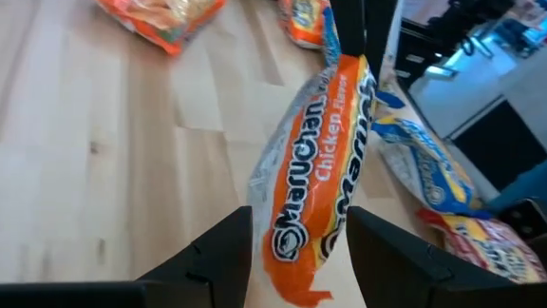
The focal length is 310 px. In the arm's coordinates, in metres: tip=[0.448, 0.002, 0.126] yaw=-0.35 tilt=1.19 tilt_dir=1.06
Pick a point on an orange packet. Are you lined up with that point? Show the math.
Orange packet: at (318, 174)
Where the gripper would land if lowered vertically: (298, 223)
Error right in the picture ~ 0.003 m
Error up in the picture ~ 0.015 m
Picture right, in the arm's axes = (cos(yaw), sin(yaw)) = (cos(-0.35), sin(-0.35)) = (0.939, -0.343)
Picture up, in the arm's axes = (-sin(yaw), cos(yaw)) = (0.343, 0.939)
Move = error right * picture right + error up * picture up = 0.003 * (0.939, -0.343) + 0.015 * (0.343, 0.939) = (0.008, 0.013) m
New position = tip + move = (0.448, 0.002) + (0.008, 0.013) = (0.456, 0.015) m
Length of the move = sqrt(0.008**2 + 0.013**2) = 0.015 m
Lined up (within 0.02 m)? 0.015 < 0.02, so yes
